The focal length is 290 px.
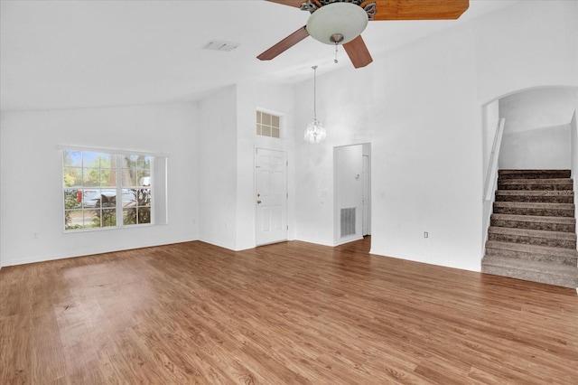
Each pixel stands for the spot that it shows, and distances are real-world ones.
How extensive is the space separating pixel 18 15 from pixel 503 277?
6.03 metres

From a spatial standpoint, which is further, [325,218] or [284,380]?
[325,218]

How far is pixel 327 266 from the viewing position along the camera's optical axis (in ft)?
15.7

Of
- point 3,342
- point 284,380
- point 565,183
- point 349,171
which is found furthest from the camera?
point 349,171

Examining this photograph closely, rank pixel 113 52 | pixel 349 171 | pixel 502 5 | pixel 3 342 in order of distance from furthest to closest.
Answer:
pixel 349 171
pixel 502 5
pixel 113 52
pixel 3 342

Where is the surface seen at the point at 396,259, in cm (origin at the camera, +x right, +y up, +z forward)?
(190, -118, 518)

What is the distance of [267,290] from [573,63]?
477 centimetres

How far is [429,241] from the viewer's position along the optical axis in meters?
4.91

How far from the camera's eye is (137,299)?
3.43 meters

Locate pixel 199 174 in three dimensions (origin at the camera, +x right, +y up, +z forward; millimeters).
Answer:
(-2193, 430, 7191)

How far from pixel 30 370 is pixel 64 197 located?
4.29 meters

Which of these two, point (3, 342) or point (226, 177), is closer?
point (3, 342)

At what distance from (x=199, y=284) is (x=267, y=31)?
133 inches

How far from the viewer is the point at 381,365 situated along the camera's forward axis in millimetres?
2125

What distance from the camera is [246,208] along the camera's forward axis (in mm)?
6133

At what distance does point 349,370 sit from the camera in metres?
2.08

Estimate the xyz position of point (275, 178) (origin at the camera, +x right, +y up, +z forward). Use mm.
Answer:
(-299, 320, 6727)

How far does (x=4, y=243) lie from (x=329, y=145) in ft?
20.0

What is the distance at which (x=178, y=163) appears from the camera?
6914 mm

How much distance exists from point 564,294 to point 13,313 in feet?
20.2

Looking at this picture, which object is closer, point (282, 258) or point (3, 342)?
point (3, 342)

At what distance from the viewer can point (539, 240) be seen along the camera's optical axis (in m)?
4.46

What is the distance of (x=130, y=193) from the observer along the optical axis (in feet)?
20.8
